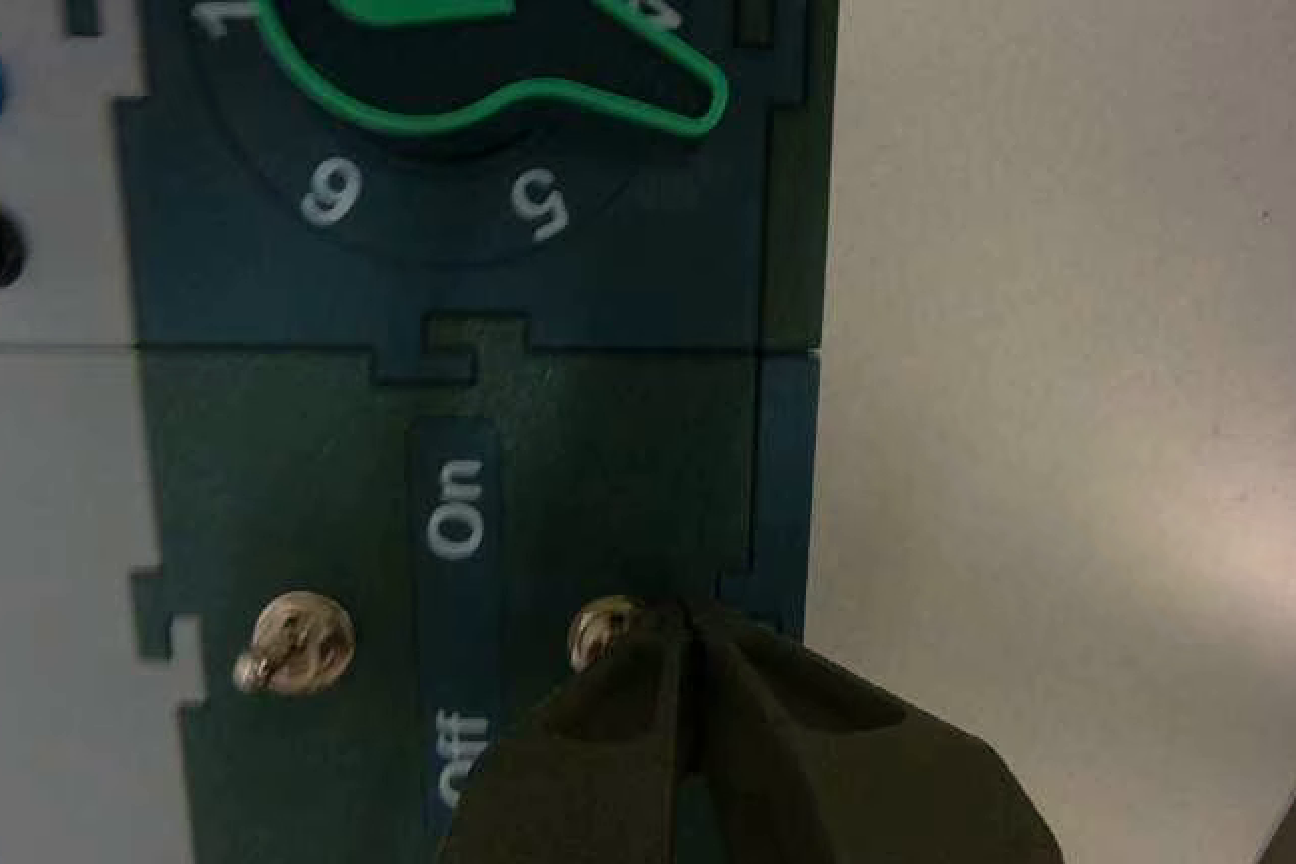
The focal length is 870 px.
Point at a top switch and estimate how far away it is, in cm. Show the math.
Location: (294, 645)
Edges: (278, 694), (325, 595)
Size in pixels = sqrt((325 - 278)^2 + (694 - 595)^2) = 110 px
Physical size: about 1.9 cm
Distance from the camera = focal length * physical size / size in pixels = 870 * 1.9 / 110 = 15.0 cm
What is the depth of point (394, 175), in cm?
13.2
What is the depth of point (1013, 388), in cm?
23.3
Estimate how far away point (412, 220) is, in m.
0.133
